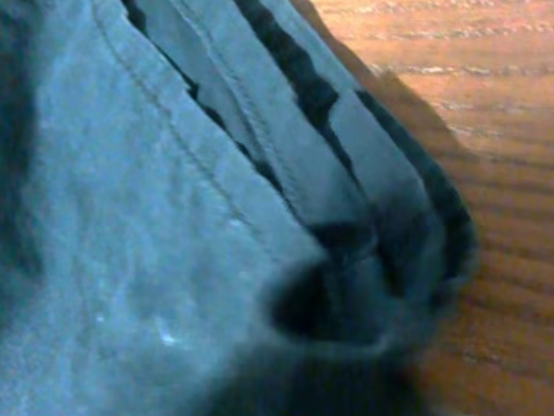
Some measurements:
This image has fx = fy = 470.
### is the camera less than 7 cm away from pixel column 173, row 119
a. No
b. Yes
a

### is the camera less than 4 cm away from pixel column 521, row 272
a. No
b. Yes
a

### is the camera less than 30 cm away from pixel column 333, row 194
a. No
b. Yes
b

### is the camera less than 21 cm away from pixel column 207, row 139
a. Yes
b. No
a

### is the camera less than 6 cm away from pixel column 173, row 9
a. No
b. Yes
a

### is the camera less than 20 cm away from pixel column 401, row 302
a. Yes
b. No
a

